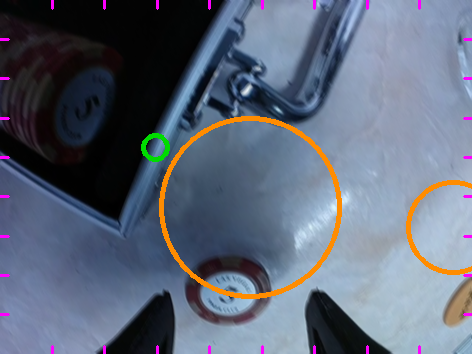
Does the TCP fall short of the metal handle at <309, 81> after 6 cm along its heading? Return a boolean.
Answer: false
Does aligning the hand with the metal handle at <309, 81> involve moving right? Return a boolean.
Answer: true
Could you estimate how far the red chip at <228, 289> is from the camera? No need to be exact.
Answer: Around 11 cm.
